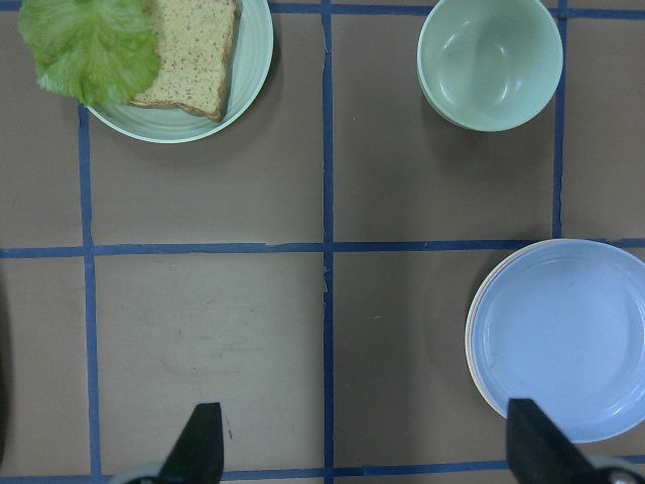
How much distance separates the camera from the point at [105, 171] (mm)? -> 466 mm.
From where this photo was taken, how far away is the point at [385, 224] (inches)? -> 19.0 in.
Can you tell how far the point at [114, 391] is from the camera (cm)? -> 47.8 cm.
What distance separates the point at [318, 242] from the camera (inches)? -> 18.9 in.
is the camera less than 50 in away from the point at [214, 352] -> Yes.
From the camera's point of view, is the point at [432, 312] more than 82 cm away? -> No.
